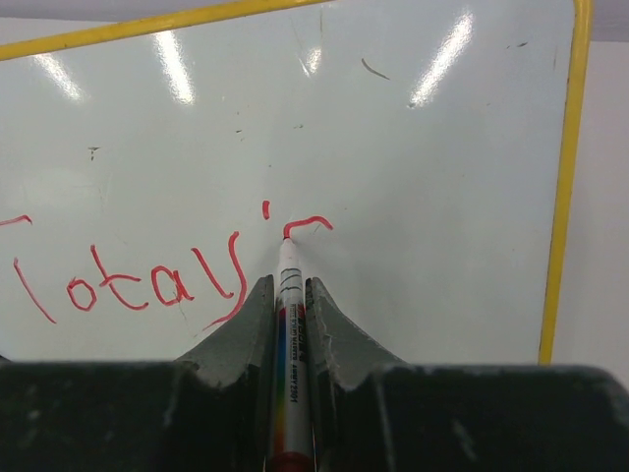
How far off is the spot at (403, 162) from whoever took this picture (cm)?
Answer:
19.2 centimeters
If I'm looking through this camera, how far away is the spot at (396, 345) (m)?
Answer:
0.240 meters
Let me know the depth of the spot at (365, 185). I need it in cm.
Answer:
20.0 centimeters
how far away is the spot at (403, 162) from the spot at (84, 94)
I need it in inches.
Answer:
5.8 inches
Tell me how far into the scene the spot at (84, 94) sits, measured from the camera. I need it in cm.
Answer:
18.5 centimeters
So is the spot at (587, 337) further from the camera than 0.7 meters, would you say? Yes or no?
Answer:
No
